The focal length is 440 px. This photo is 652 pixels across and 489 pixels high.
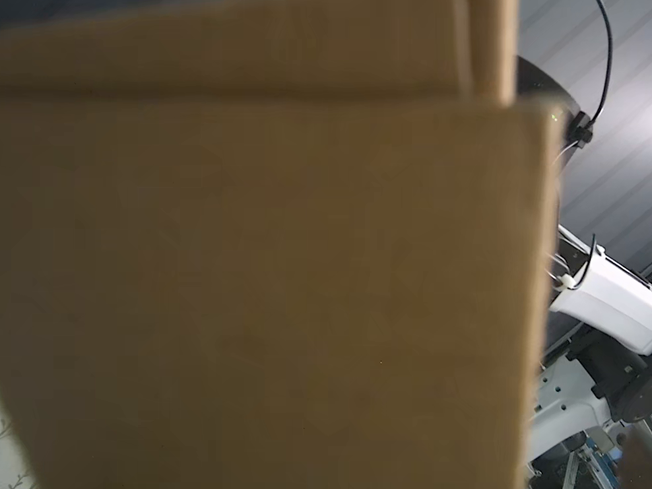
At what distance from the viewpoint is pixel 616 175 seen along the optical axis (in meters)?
0.67

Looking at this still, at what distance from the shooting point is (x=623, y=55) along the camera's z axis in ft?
1.97

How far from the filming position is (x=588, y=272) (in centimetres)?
34.0

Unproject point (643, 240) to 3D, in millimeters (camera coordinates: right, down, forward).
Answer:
(575, -3, 714)

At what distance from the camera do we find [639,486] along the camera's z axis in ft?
0.26

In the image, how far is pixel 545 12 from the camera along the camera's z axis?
591 millimetres

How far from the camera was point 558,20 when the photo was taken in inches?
23.39

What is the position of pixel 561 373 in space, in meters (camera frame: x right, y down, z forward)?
(0.267, 0.137, 0.474)

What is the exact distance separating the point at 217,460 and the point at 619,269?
0.42 meters

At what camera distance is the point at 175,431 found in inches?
2.24

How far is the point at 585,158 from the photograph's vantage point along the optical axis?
0.67m

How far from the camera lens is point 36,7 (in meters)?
0.63

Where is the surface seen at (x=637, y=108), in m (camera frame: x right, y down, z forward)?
(0.509, -0.206, 0.630)
